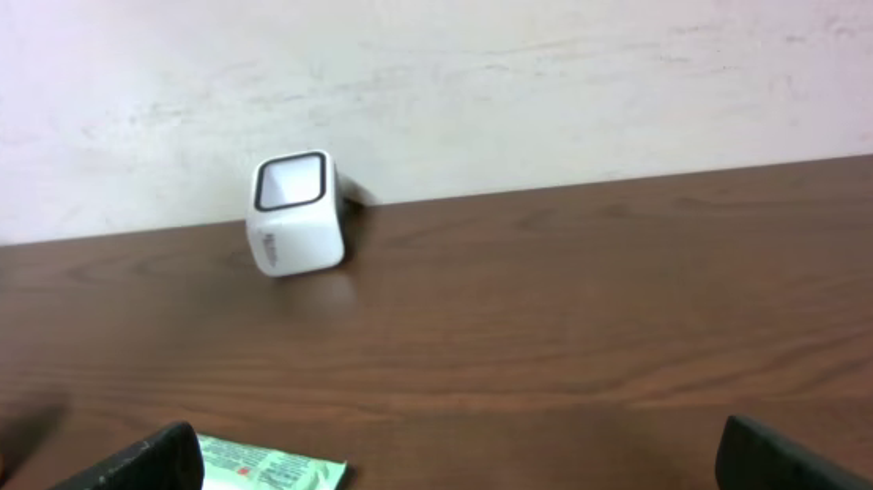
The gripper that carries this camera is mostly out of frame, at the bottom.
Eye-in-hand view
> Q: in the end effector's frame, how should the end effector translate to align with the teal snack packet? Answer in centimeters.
Move 9.6 centimetres to the left and 13.1 centimetres down.
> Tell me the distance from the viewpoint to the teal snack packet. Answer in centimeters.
Somewhere near 25.9 centimetres.
